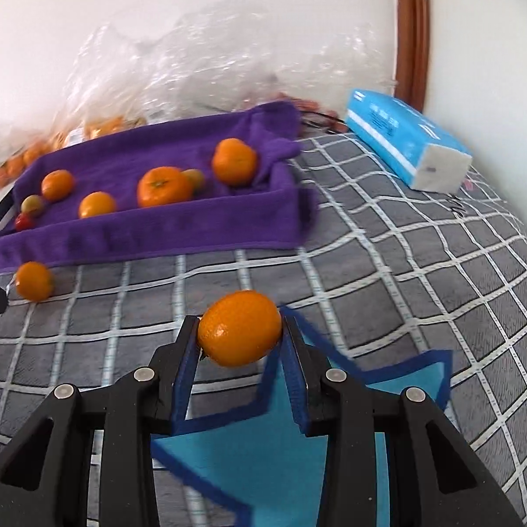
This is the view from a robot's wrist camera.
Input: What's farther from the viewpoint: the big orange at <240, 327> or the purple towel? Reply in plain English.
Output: Of the big orange at <240, 327> and the purple towel, the one farther from the camera is the purple towel.
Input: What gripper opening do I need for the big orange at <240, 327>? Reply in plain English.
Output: In reality, the big orange at <240, 327> is 0.034 meters wide.
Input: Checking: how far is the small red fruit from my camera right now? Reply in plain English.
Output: The small red fruit appears at a camera distance of 0.216 meters.
